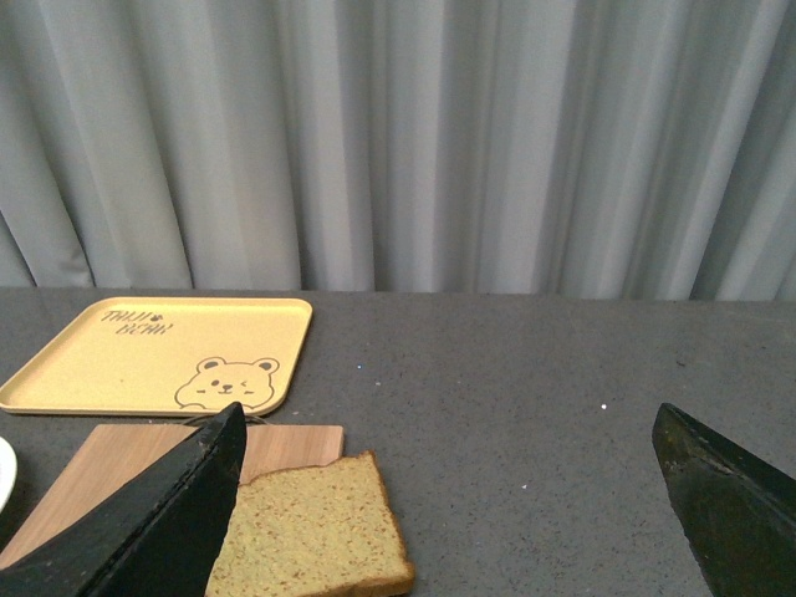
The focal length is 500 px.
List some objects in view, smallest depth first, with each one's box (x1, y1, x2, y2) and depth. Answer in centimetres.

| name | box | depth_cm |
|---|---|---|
| brown bread slice | [206, 451, 414, 597] | 36.7 |
| white plate | [0, 437, 17, 511] | 42.4 |
| wooden cutting board | [0, 424, 343, 568] | 44.2 |
| yellow bear tray | [0, 297, 312, 417] | 59.7 |
| gray curtain | [0, 0, 796, 300] | 66.3 |

